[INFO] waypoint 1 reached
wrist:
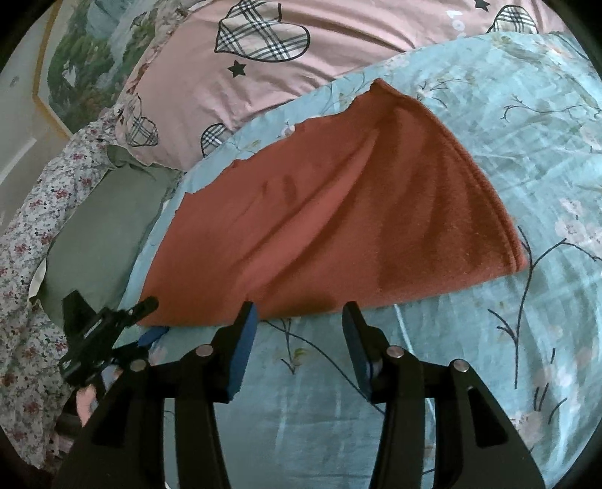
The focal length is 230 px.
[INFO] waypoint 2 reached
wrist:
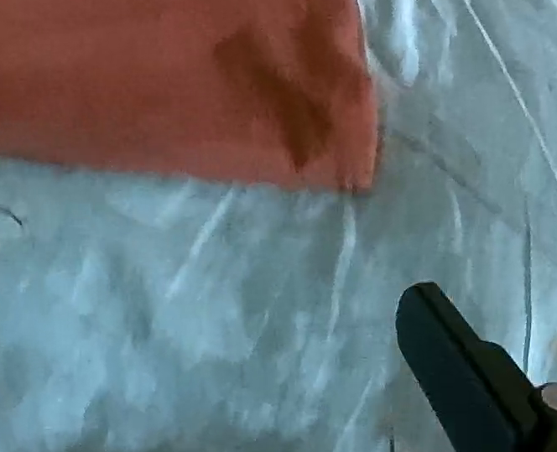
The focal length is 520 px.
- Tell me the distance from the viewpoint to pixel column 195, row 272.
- Around 20.0 cm
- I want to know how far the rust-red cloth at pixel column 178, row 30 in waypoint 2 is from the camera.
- Around 23.5 cm
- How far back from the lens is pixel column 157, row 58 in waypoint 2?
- Around 22.9 cm
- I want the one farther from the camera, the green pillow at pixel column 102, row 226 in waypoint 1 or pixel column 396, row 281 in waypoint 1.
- The green pillow at pixel column 102, row 226 in waypoint 1
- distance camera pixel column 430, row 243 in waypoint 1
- Around 12.6 cm
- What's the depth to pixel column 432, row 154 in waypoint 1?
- Around 15.3 cm
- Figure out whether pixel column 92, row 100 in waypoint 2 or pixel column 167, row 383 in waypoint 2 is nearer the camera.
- Pixel column 167, row 383 in waypoint 2
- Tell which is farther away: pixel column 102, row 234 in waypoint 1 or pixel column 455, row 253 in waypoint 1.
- Pixel column 102, row 234 in waypoint 1
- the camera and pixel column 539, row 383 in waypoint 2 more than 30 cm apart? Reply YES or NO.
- NO
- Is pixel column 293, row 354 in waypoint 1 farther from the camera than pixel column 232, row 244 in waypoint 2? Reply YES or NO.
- NO
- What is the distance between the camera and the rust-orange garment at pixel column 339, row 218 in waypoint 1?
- Around 19.6 cm
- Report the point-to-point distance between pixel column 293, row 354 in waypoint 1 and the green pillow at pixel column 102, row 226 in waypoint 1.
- Around 68.1 cm
